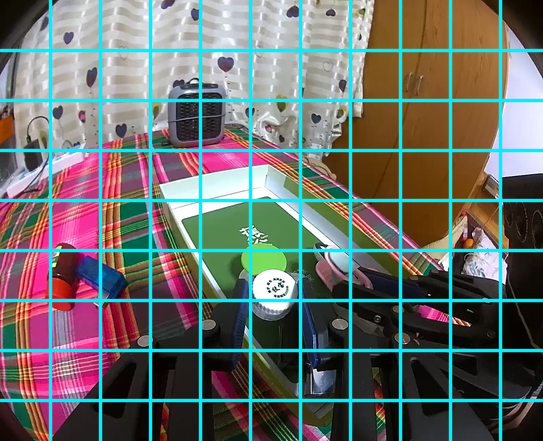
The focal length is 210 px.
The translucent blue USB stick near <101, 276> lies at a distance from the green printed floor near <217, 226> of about thirteen centimetres.
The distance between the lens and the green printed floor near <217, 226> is twenty-one centimetres.
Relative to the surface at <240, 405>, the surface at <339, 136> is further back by eighty-seven centimetres.
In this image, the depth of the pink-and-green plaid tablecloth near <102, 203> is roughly twenty-one centimetres.
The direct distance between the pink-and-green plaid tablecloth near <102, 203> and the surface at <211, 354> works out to twenty-seven centimetres.
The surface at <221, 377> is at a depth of eleven centimetres.
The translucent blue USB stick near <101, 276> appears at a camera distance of thirteen centimetres.
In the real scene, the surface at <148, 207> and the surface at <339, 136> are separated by one hundred centimetres, point to point.
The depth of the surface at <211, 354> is seven centimetres.
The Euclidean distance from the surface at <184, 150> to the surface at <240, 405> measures forty-one centimetres.
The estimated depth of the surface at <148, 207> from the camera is twenty-two centimetres.
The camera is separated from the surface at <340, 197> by thirty-one centimetres.
